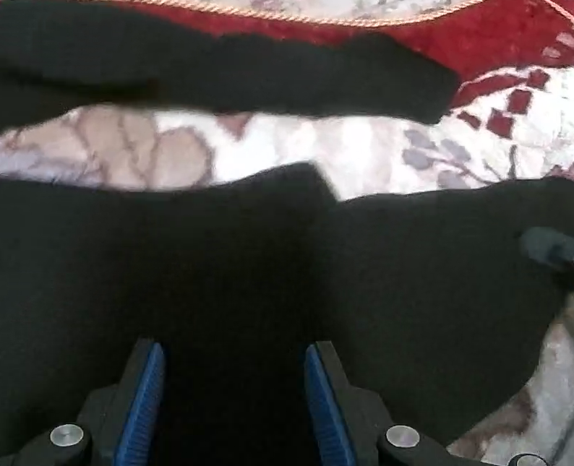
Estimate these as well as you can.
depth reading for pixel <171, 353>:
13.2 centimetres
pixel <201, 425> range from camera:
12.3 centimetres
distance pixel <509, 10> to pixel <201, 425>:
45.9 centimetres
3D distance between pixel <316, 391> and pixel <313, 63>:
20.6 centimetres
